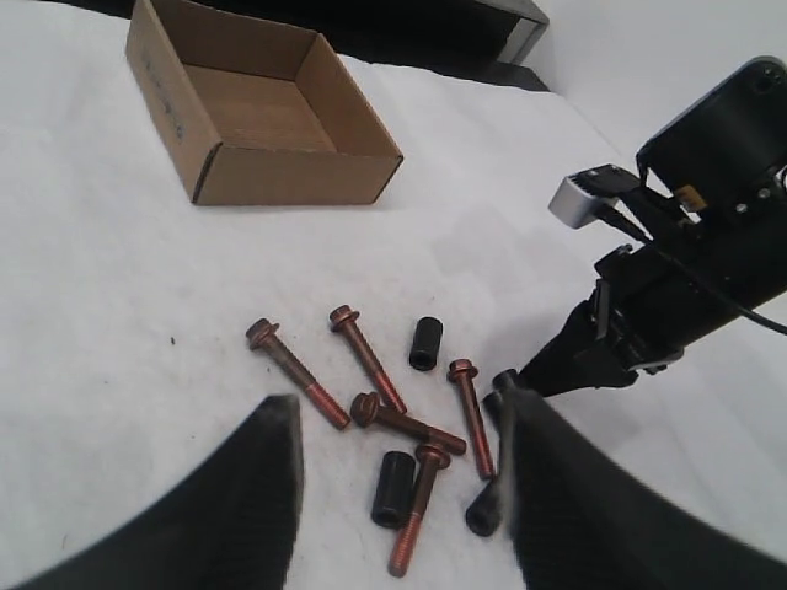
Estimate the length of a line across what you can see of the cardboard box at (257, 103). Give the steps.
Actual size ~ 15.8 cm
Edge pixels: (145, 103), (369, 103)
Apparent size = 369 - 145 = 224 px
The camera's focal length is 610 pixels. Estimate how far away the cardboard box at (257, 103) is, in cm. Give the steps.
Distance from the camera = focal length * actual size / apparent size = 610 * 15.8 / 224 = 43.0 cm
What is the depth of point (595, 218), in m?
0.358
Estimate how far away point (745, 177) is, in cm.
30.9
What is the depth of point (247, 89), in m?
0.487
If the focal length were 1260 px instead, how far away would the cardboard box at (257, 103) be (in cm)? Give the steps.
Distance from the camera = focal length * actual size / apparent size = 1260 * 15.8 / 224 = 88.9 cm
